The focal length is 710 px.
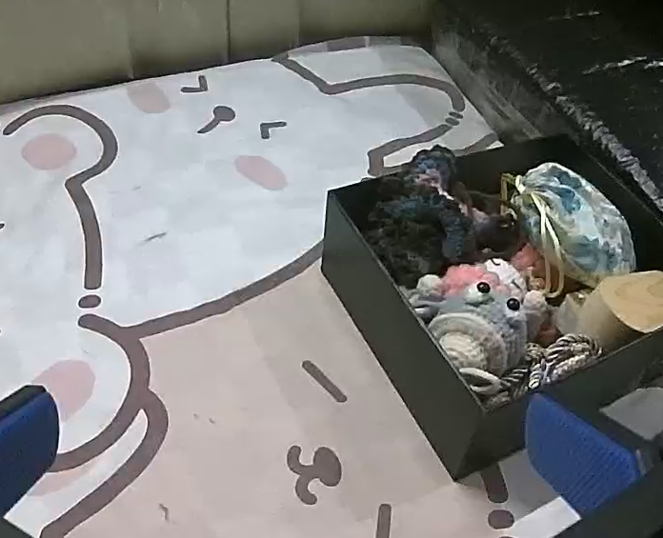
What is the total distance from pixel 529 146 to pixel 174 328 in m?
0.269

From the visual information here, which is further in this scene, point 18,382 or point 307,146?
point 307,146

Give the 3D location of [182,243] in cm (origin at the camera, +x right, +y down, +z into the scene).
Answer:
(-10.1, -1.7, 47.8)

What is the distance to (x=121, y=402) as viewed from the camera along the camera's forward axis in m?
0.390

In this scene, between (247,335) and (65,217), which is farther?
(65,217)

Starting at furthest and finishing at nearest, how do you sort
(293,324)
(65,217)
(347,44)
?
(347,44)
(65,217)
(293,324)

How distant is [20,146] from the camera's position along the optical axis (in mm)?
530

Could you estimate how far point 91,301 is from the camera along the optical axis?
1.437ft

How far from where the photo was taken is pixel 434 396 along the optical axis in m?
0.366

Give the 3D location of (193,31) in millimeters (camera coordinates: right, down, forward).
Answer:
(-121, -209, 596)

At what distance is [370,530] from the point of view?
0.347m

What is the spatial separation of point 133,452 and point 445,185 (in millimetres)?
242

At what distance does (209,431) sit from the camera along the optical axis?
1.251ft

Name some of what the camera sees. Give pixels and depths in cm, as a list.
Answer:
- cartoon bear mat [28, 257]: 45.7 cm
- grey crochet mouse [485, 309]: 35.8 cm

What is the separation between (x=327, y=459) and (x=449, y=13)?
1.363 ft

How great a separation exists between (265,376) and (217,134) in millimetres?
233

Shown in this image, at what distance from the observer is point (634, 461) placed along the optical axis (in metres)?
0.099

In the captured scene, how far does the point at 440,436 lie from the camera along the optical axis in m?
0.369
